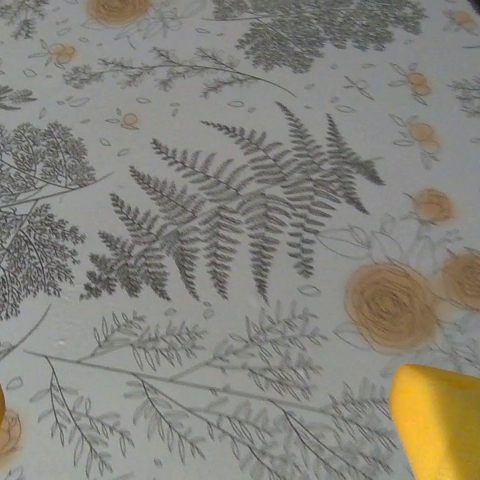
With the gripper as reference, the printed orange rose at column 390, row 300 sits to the right.
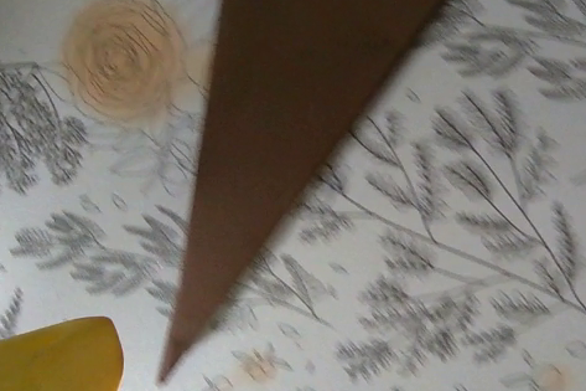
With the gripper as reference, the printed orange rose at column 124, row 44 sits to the left.
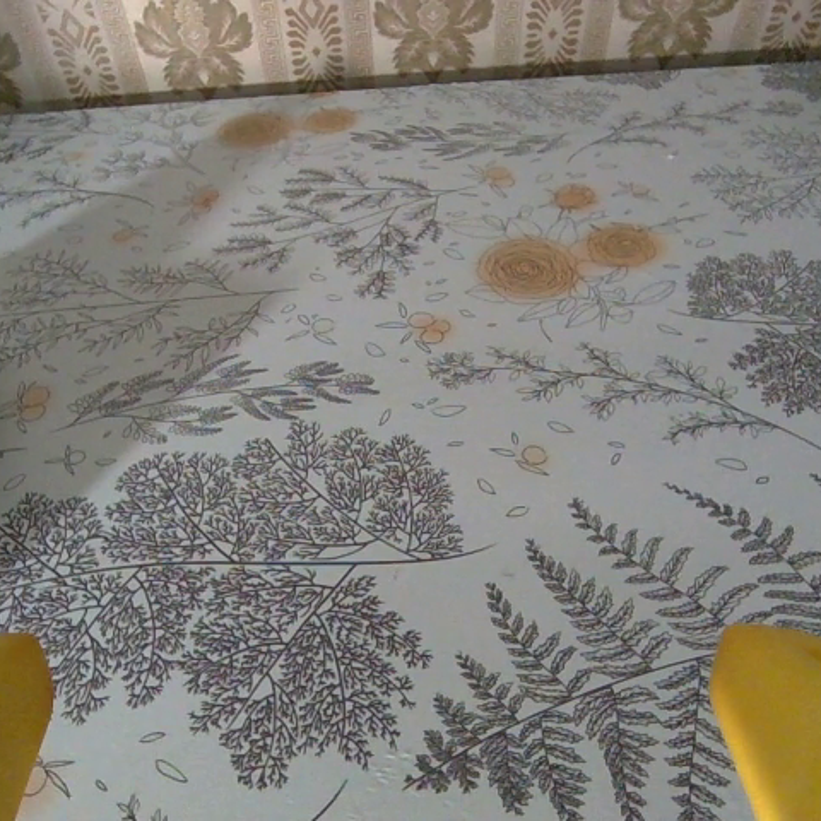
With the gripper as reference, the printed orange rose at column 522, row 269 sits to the right.
